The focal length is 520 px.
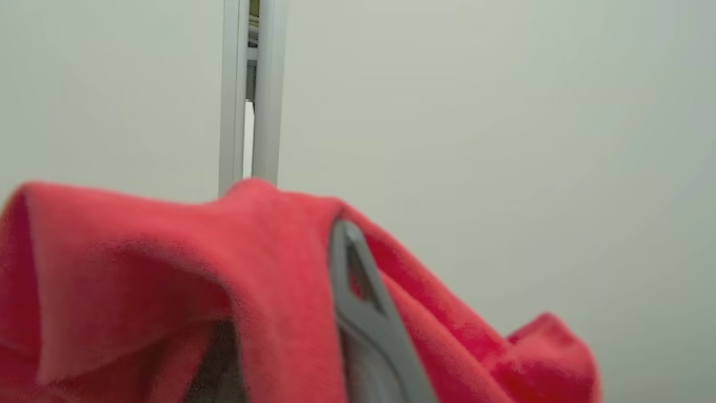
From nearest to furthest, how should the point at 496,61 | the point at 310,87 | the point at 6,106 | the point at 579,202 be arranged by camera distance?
the point at 6,106 → the point at 310,87 → the point at 496,61 → the point at 579,202

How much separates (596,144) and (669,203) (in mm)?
205

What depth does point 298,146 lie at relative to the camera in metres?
0.691

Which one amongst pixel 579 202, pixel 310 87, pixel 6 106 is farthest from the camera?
pixel 579 202

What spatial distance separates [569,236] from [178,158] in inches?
24.78

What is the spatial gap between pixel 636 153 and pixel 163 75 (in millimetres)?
755

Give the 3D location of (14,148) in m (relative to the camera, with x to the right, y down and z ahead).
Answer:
(-0.398, -0.061, 0.565)

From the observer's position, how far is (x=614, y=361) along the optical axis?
3.174 ft

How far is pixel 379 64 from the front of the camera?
0.709m

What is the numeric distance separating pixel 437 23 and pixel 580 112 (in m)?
0.284

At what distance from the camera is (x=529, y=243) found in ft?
2.795

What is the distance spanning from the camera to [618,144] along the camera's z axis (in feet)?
2.885

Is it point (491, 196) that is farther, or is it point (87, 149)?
point (491, 196)

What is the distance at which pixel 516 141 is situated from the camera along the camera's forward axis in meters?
0.808

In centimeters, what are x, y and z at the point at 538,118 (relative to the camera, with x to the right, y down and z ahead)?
(27.2, -12.6, 81.4)

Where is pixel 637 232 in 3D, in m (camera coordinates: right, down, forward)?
(0.480, 0.053, 0.929)

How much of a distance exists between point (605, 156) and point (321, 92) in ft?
1.617

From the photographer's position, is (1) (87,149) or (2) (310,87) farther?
(2) (310,87)

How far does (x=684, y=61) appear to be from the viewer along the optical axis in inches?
35.27

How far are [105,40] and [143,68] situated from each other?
0.170ft

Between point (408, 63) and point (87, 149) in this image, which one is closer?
point (87, 149)

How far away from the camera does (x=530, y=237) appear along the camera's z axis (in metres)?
0.850

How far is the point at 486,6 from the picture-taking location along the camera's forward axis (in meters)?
0.750
